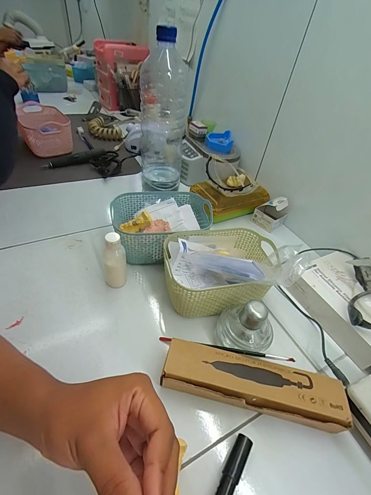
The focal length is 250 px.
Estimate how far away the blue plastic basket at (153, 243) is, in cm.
45.6
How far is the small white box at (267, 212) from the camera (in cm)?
55.7
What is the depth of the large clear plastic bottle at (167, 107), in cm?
47.1
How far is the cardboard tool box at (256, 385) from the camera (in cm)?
29.5
